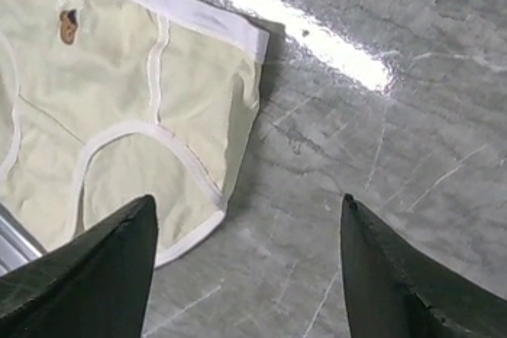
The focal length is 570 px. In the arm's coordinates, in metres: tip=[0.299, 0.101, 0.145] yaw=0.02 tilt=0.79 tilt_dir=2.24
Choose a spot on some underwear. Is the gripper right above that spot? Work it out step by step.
Underwear: pixel (102, 89)
Where the gripper would land: (412, 113)
Error right in the picture ≈ -0.191 m
Error up in the picture ≈ -0.006 m (as if seen from straight overhead; perspective puts the point's pixel above the landing spot)
Picture right, in the arm's axes = (cos(yaw), sin(yaw)) = (cos(0.02), sin(0.02)) = (1.000, 0.020)
Picture up, in the arm's axes = (-sin(yaw), cos(yaw)) = (-0.020, 1.000)
Move = error right × picture right + error up × picture up = -0.191 × (1.000, 0.020) + (-0.006) × (-0.020, 1.000) = (-0.191, -0.010) m
Target = tip + move = (0.299, 0.101) + (-0.191, -0.010) = (0.108, 0.091) m
Distance to move = √((-0.191)² + (-0.010)²) = 0.191 m
Lined up (within 0.02 m)? 0.191 ≥ 0.02, so no
